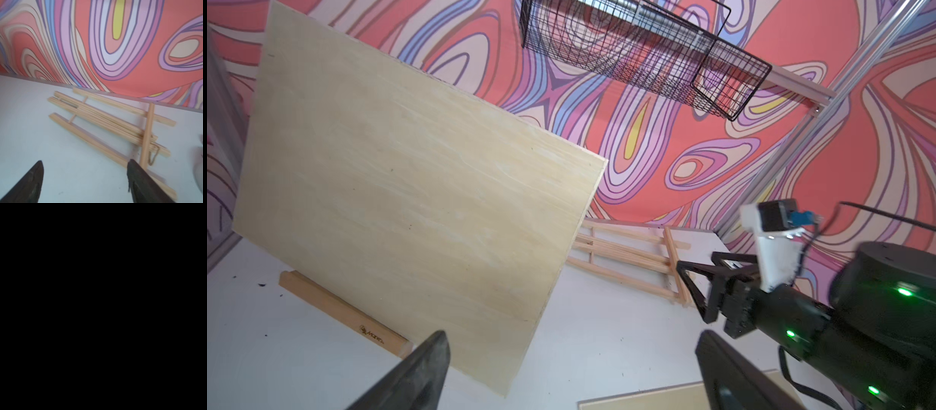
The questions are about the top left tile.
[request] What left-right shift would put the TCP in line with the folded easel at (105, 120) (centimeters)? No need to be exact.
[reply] Right: 6 cm.
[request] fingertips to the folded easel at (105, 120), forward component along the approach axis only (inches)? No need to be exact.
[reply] 9 in.
